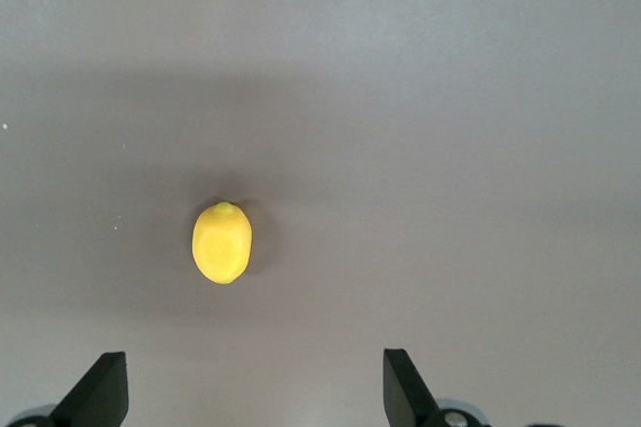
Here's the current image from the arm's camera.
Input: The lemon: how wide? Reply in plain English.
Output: Best guess: 6.0 cm.
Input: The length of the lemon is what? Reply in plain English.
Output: About 8.6 cm.
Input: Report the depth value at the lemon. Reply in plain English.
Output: Its depth is about 44.3 cm.
